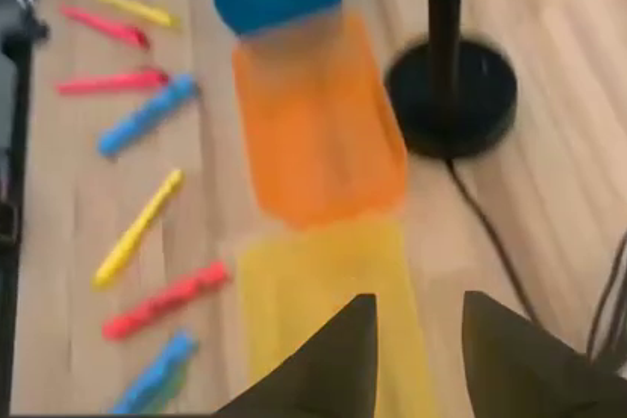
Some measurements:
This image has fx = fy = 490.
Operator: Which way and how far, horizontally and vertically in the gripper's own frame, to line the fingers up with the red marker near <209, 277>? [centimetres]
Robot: Left 15.7 centimeters, down 13.5 centimeters
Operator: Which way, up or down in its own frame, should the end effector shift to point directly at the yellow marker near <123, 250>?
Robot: Down
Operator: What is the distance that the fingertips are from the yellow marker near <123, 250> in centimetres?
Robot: About 42.7 centimeters
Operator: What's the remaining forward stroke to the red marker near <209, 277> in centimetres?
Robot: About 29.1 centimeters
